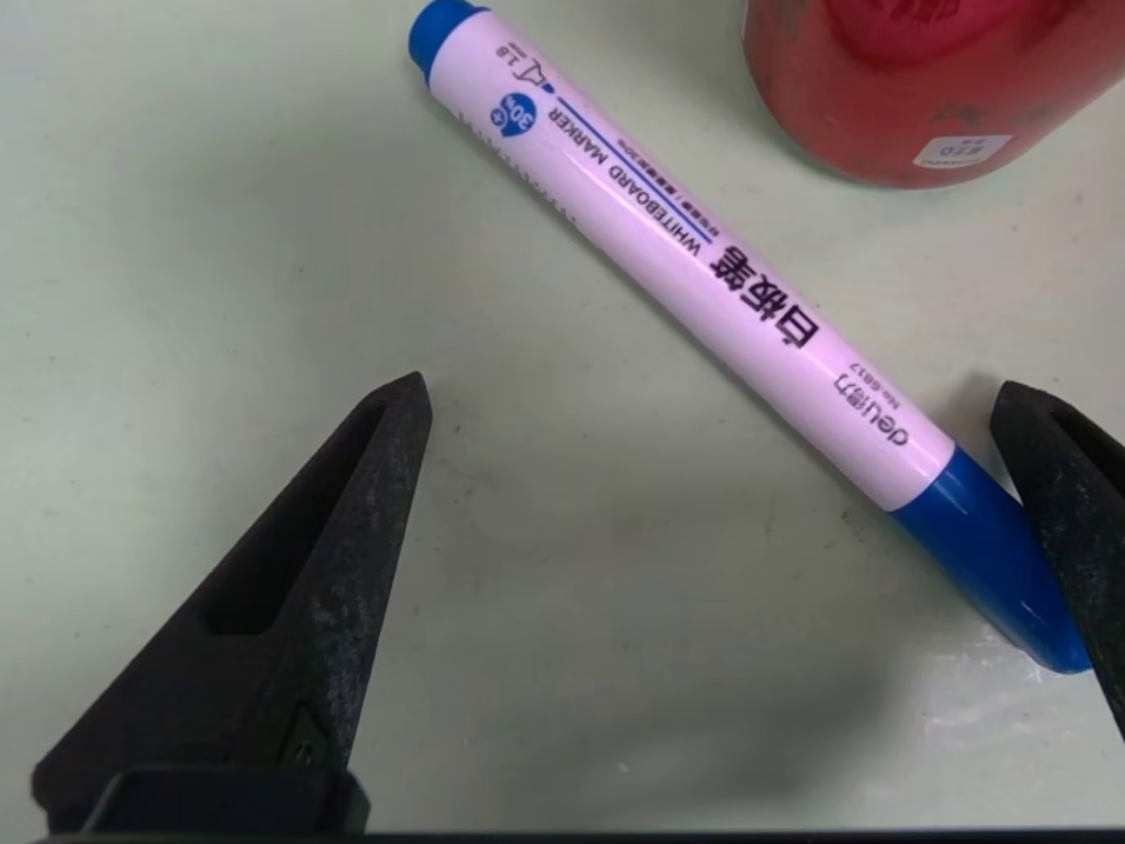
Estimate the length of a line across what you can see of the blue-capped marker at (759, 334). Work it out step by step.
True span: about 1.6 cm
Edge pixels: (729, 368), (798, 294)
Span in the image = sqrt((798 - 729)^2 + (368 - 294)^2) = 101 px
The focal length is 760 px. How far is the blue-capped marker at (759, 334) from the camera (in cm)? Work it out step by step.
Depth = focal length * true span / span in the image = 760 * 1.6 / 101 = 12.0 cm
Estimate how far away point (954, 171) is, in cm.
11.6
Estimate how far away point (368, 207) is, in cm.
13.1
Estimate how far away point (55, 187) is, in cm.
13.4
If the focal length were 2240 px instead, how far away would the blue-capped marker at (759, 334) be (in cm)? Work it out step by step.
Depth = focal length * true span / span in the image = 2240 * 1.6 / 101 = 35.5 cm
